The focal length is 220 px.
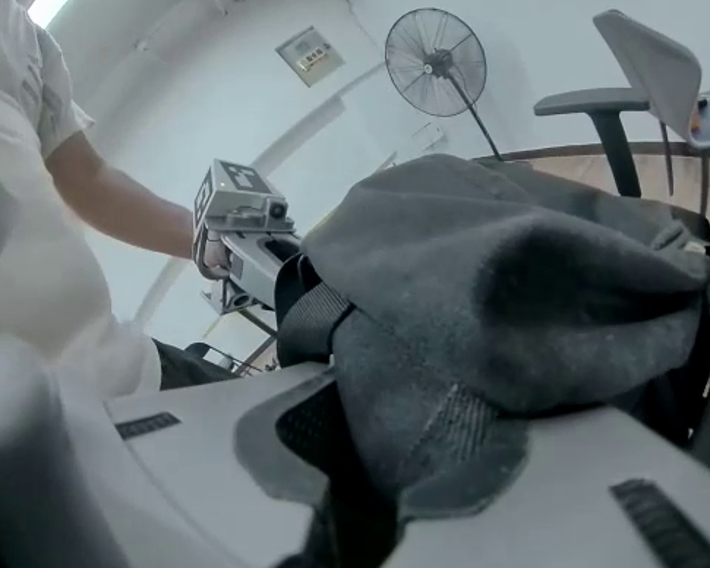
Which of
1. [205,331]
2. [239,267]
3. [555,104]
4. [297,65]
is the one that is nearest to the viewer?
[239,267]

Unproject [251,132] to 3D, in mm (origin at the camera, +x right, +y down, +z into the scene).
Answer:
(-1012, -1337, 1684)

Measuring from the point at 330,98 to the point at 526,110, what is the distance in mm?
1731

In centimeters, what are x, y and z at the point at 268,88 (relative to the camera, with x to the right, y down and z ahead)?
(-88.2, -174.1, 153.2)

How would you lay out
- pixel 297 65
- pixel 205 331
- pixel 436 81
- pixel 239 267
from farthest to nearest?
1. pixel 205 331
2. pixel 297 65
3. pixel 436 81
4. pixel 239 267

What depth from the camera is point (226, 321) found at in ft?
7.649

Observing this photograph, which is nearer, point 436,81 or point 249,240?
point 249,240

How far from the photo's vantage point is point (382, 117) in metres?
1.814

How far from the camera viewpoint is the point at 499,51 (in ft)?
2.467

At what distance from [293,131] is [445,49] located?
1490mm

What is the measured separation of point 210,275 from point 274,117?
7.082 ft

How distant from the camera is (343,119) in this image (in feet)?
5.876

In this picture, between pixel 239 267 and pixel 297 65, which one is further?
pixel 297 65

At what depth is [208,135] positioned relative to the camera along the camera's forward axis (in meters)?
1.623

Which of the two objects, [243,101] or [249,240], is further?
[243,101]

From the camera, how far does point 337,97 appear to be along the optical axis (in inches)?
66.17

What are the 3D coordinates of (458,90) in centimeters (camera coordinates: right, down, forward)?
(68.9, -134.1, 105.9)

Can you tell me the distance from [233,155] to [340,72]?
129.4 centimetres

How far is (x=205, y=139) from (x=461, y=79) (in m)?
2.239

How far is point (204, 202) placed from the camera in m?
0.198

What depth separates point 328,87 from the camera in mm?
1599

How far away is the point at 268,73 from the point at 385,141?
4.390 ft

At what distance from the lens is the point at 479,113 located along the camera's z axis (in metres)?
1.358
